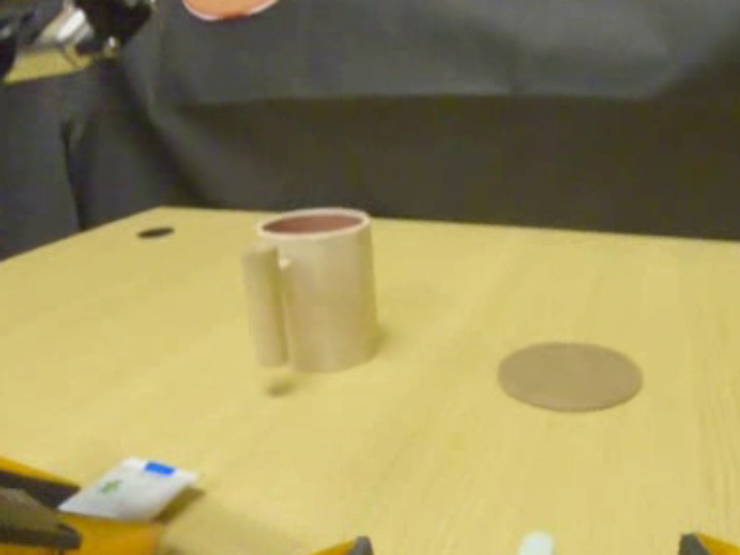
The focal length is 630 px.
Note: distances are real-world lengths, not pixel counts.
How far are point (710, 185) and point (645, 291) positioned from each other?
24.7cm

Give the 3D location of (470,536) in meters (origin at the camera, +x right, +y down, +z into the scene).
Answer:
(0.039, 0.131, 0.247)

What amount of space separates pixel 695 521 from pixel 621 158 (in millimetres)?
570

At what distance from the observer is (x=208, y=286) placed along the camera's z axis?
62.3 cm

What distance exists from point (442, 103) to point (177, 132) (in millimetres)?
505

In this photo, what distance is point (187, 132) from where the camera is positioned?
1007 millimetres

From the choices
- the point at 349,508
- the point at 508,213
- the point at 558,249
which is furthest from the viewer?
the point at 508,213

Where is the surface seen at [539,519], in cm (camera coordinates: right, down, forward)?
(7.2, 12.7, 25.1)

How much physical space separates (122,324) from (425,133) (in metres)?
0.48

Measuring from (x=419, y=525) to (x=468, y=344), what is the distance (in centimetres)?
20.7

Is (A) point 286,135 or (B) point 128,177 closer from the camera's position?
(A) point 286,135

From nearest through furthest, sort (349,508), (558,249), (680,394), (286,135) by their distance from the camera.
(349,508) → (680,394) → (558,249) → (286,135)

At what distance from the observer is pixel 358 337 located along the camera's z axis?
0.42 meters

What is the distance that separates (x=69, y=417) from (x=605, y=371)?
14.57 inches

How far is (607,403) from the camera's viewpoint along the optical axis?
33.9cm

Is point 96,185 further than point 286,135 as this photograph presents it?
Yes

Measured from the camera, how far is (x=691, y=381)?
348mm

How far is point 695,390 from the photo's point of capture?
33.7 cm

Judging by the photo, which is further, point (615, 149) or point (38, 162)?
point (38, 162)

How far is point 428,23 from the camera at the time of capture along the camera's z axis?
29.84 inches

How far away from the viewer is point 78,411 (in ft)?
1.25

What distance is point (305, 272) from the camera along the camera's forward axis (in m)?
0.39

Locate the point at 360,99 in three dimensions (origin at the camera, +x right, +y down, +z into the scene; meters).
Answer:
(-0.023, -0.280, 0.826)
